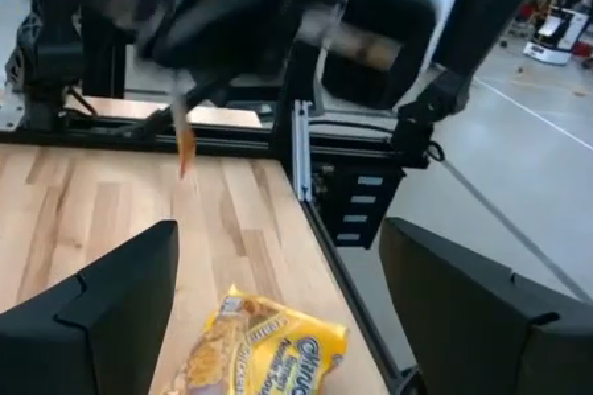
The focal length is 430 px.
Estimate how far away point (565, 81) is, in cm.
547.5
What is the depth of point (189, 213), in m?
0.543
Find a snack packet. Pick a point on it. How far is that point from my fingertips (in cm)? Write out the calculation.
Where the fingertips would meet: pixel (282, 235), depth ≈ 11.0 cm
Snack packet: pixel (267, 350), depth ≈ 34.6 cm
Ahead = object depth − fingertip depth = 34.6 − 11.0 = 23.6 cm
Right of the fingertips ≈ 1.0 cm
Down from the fingertips ≈ 13.5 cm
Total distance = √(ahead² + right² + down²) = √(23.6² + 1.0² + 13.5²) = 27.2 cm
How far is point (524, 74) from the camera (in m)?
5.348
